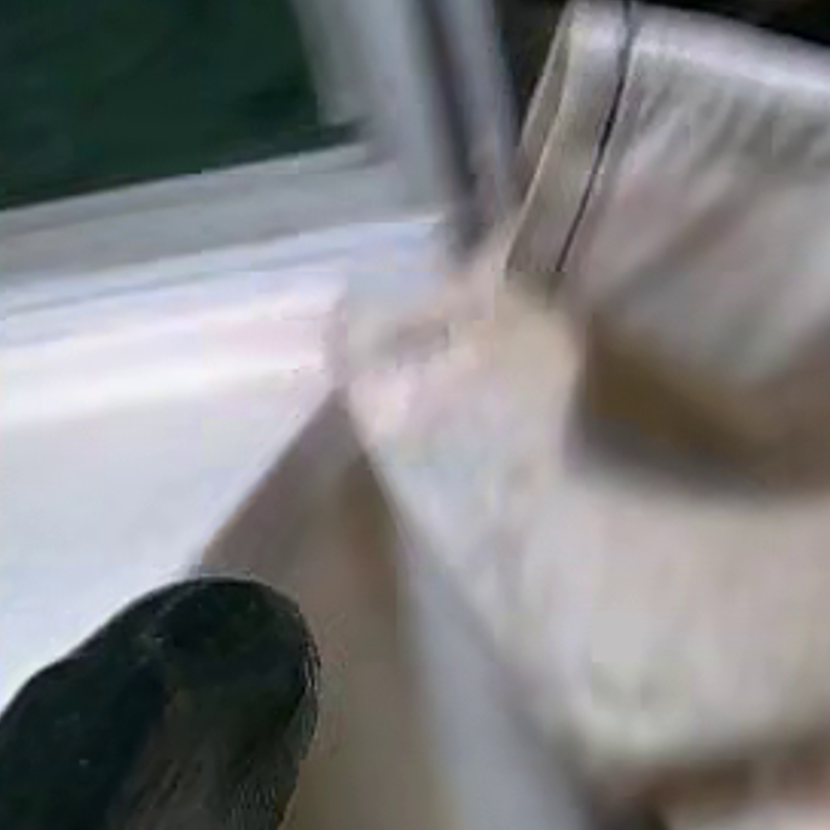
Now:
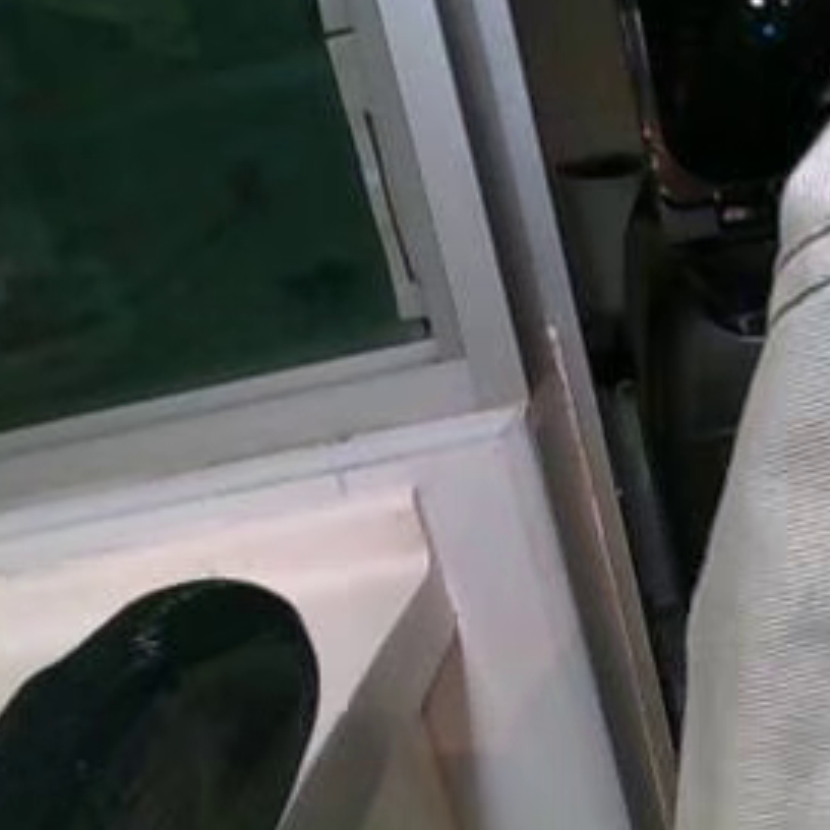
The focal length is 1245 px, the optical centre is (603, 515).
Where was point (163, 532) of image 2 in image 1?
[101, 321]
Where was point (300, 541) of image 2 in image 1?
[230, 330]
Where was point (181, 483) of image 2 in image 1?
[119, 275]
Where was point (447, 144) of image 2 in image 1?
out of view
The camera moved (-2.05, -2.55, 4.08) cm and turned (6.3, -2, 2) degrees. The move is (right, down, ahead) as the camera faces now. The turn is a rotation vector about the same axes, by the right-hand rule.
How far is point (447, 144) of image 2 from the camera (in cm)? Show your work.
In image 1: out of view, so can't triangulate
Depth by eye: about 51.6 cm
